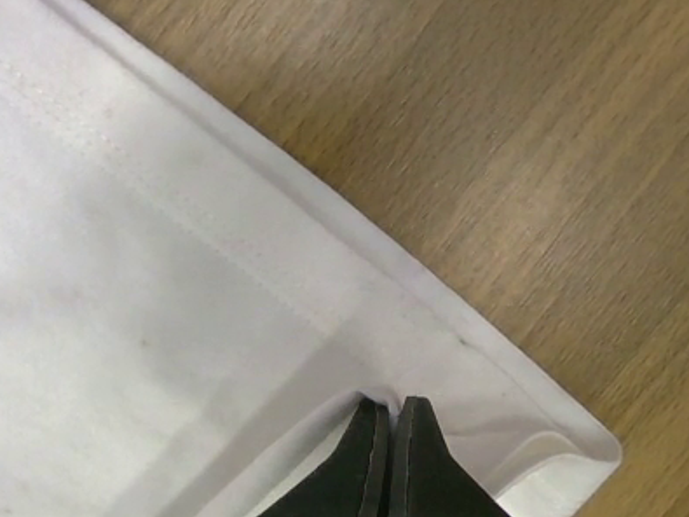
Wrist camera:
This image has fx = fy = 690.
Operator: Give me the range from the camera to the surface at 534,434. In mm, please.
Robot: Around 177 mm.
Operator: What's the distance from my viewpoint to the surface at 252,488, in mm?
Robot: The surface at 252,488 sits about 175 mm away.
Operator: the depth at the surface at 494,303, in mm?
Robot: Estimated at 171 mm.
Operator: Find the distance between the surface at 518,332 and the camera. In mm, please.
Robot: The depth is 173 mm.
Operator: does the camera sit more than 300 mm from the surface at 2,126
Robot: no
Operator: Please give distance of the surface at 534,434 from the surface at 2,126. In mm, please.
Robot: approx 144 mm
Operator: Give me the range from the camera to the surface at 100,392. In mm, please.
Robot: Somewhere near 167 mm.
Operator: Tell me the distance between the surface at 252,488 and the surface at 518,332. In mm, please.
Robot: I'd say 80 mm.
